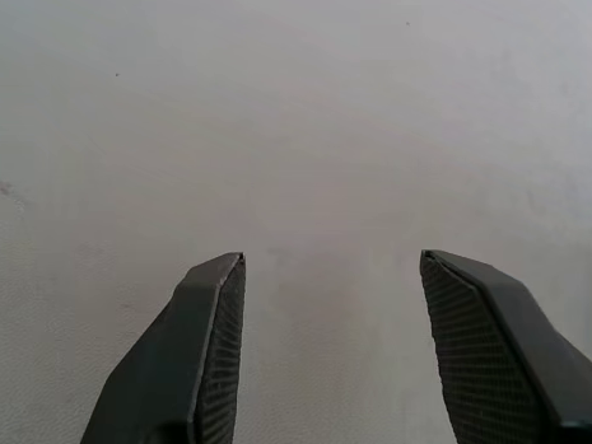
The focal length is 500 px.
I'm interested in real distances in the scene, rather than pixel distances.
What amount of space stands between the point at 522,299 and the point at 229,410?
4.7 cm

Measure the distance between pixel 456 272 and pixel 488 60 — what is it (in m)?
0.150

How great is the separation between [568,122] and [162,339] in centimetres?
18.4

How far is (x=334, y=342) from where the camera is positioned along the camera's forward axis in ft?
0.397

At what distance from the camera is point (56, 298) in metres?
0.124

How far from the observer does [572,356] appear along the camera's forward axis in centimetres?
6.4

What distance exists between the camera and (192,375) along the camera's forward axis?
6.3 cm

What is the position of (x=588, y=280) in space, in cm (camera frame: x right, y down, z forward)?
(9.0, 1.8, 15.6)

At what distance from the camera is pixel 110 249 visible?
0.435 ft

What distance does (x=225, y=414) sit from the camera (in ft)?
0.244

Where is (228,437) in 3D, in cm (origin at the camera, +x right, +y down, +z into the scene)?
(-1.1, 3.4, 7.8)

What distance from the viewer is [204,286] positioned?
0.254 ft

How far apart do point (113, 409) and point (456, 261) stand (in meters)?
0.061

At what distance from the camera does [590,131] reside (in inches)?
7.63

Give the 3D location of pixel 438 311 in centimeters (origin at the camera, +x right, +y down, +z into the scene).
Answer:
(2.6, 1.7, 9.4)

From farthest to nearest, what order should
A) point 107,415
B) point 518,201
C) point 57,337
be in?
point 518,201
point 57,337
point 107,415

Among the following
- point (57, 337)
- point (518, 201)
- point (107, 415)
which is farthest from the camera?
point (518, 201)

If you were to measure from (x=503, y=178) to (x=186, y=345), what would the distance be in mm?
141

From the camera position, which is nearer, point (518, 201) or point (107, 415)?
point (107, 415)

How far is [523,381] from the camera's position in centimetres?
6.2

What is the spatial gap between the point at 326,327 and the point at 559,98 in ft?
0.475
